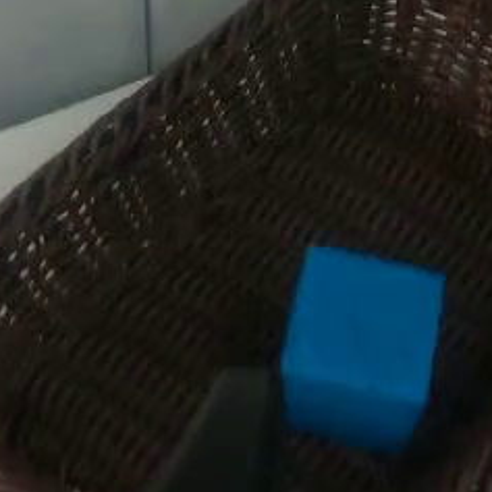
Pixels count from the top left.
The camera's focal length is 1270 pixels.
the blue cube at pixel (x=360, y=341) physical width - 1.9 in
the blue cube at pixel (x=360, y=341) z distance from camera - 16.6 in
